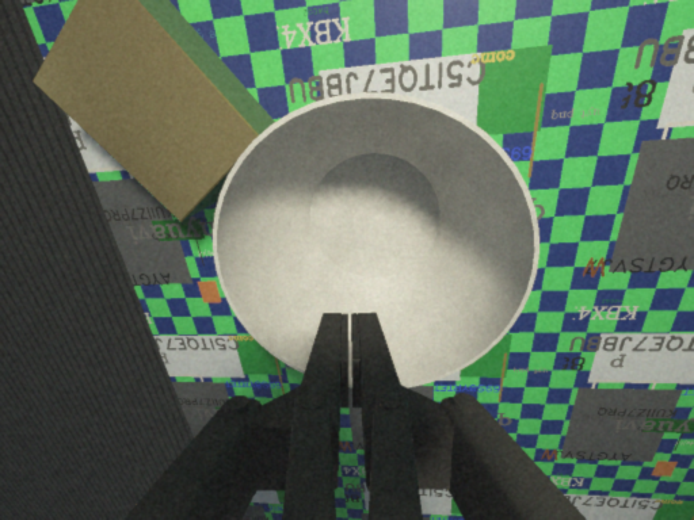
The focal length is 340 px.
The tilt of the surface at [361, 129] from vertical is 31°.
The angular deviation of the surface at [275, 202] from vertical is 28°.
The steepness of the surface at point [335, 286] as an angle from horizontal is 54°.
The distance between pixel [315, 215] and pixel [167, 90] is 10.7 cm.
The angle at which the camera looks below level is 64°.
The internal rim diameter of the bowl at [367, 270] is 14.6 cm.
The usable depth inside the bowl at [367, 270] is 7.6 cm.
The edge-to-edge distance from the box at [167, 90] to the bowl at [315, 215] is 1.0 cm.
